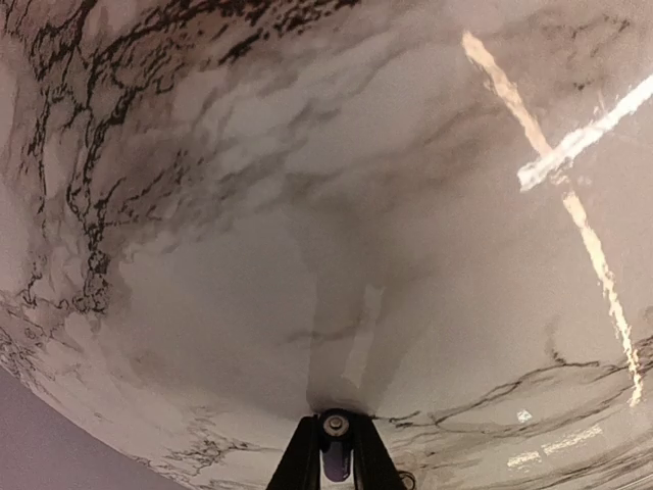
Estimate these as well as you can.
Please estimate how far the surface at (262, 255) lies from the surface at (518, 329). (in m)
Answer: approx. 0.052 m
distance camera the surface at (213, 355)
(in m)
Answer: approx. 0.083 m
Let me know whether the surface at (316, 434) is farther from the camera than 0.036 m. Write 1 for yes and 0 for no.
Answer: 1
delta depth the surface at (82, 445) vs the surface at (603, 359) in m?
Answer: approx. 0.144 m
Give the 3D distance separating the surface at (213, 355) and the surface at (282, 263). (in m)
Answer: approx. 0.040 m
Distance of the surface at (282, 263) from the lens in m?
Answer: approx. 0.061 m
